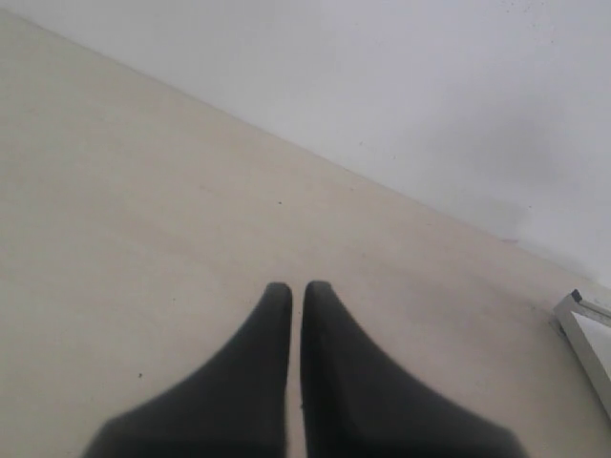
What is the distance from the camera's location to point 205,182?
20.16 inches

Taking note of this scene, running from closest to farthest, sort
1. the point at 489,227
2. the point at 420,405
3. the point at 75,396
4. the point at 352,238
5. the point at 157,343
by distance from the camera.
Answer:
the point at 420,405 < the point at 75,396 < the point at 157,343 < the point at 352,238 < the point at 489,227

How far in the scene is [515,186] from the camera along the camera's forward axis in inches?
26.21

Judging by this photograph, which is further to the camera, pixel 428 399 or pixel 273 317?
pixel 273 317

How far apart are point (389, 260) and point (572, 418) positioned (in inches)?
8.79

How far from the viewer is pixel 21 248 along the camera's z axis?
34.2 cm

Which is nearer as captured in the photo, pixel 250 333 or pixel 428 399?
pixel 428 399

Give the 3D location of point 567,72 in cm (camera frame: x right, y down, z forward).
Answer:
(31.9, -16.4, 57.4)

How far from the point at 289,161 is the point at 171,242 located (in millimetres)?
268

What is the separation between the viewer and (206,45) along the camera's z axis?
60.5 cm

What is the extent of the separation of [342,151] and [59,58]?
38.9 cm

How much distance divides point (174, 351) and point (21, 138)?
270 millimetres

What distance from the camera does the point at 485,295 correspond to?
55.9 cm

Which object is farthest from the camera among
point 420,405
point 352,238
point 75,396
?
point 352,238

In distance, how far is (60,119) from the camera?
0.497 meters

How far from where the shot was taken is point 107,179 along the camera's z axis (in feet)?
1.464

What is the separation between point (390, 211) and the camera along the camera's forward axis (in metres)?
0.644

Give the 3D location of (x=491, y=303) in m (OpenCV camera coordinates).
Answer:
(0.217, 0.111, 0.548)

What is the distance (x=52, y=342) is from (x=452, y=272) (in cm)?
43.7

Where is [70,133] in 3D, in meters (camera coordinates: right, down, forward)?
(-0.238, -0.076, 0.484)

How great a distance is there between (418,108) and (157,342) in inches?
17.67

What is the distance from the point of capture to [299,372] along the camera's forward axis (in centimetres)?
11.4

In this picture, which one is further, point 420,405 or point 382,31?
point 382,31
